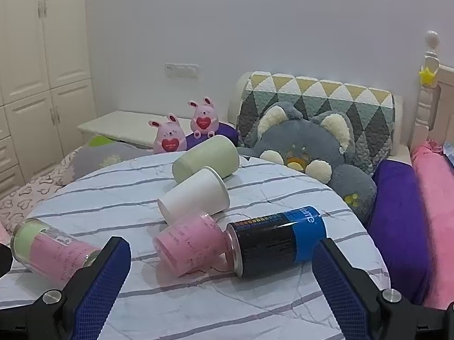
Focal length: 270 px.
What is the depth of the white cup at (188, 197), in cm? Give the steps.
True size ≈ 9.9 cm
Edge pixels: (159, 208), (225, 184)
Size in pixels = sqrt((225 - 159)^2 + (208 - 184)^2) = 70 px
Depth = focal length * true size / size in pixels = 270 * 9.9 / 70 = 38.2 cm
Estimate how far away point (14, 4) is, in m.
1.21
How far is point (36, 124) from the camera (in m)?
1.68
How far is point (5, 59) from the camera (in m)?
1.32
